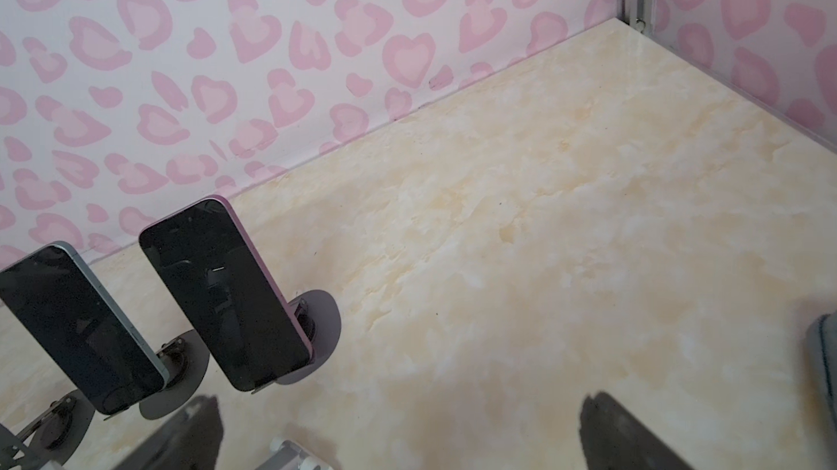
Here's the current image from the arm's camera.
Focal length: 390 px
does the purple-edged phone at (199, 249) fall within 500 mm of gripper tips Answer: yes
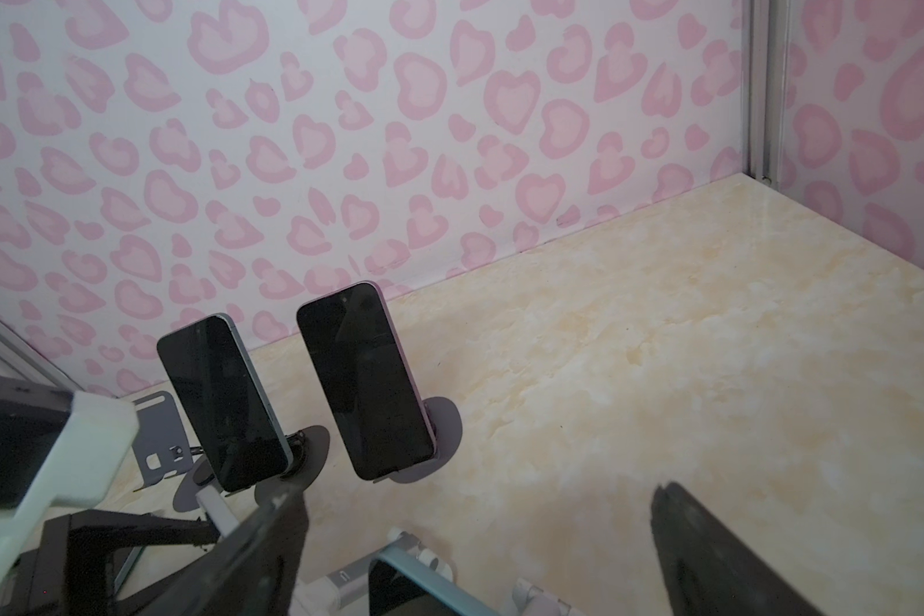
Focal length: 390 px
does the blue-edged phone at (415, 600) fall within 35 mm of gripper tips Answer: no
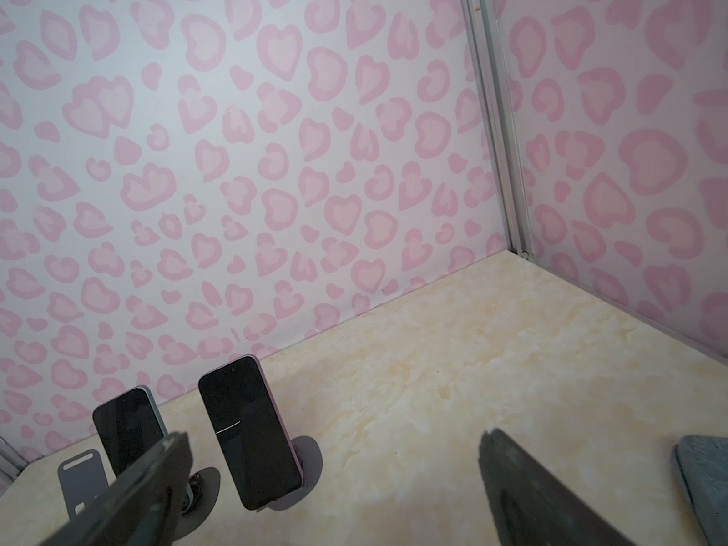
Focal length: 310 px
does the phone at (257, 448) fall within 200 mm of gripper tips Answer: no
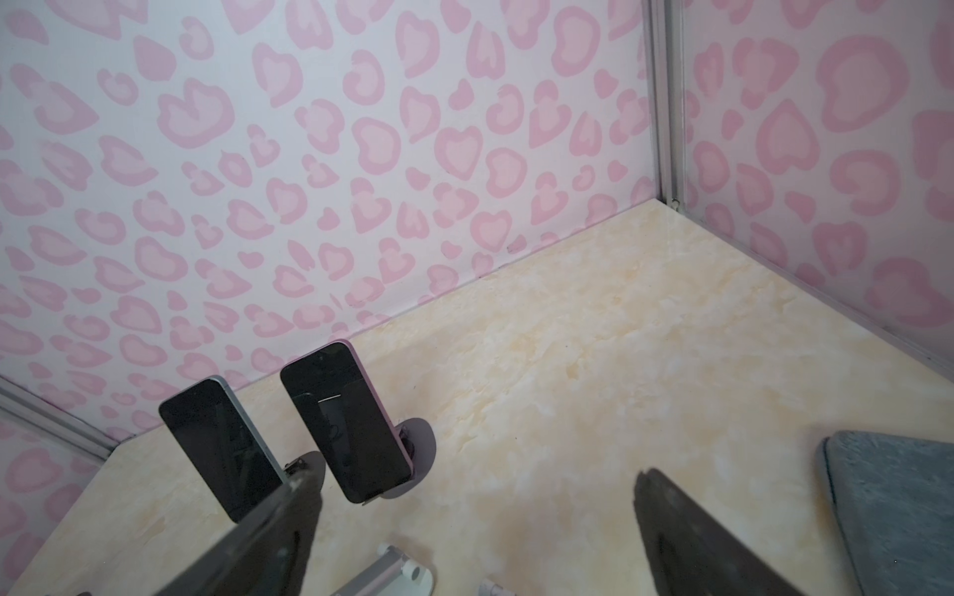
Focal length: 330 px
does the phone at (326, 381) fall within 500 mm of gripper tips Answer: yes
